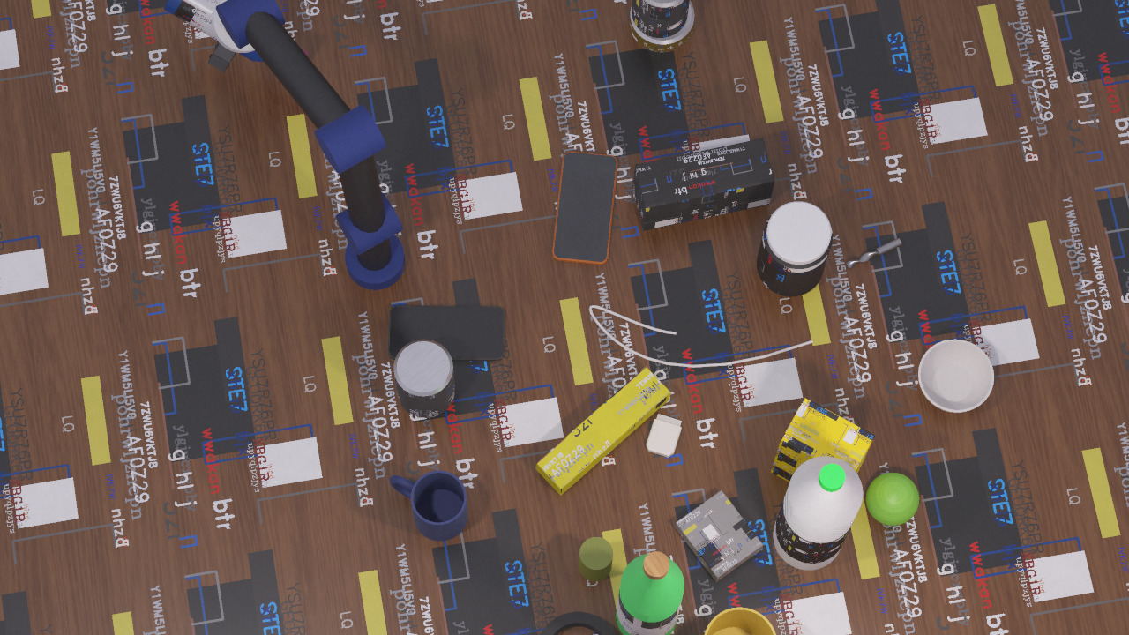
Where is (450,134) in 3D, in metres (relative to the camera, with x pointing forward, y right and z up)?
(3.813, -0.150, 0.240)

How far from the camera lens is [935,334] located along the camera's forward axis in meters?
3.740

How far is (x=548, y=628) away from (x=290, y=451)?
0.401 meters

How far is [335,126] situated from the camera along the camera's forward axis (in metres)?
3.345

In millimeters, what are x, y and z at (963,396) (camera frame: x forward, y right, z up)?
(3711, 510, -101)

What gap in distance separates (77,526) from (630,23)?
0.975m

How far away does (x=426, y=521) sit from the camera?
3.567m

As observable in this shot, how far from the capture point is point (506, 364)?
372.1 cm

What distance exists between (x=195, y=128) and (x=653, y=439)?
73.1 cm

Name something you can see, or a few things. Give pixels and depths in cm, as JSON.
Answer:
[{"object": "jar", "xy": [794, 249], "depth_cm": 362.4}, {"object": "bowl", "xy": [955, 376], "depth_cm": 371.9}]

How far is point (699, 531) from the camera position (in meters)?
3.632

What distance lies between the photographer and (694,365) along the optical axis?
3720 mm

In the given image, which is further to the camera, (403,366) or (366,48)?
(366,48)

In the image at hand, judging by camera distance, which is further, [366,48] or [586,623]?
[366,48]

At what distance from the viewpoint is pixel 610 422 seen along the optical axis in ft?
12.025

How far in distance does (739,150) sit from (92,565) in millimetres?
972

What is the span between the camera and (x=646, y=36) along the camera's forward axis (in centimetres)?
382.0
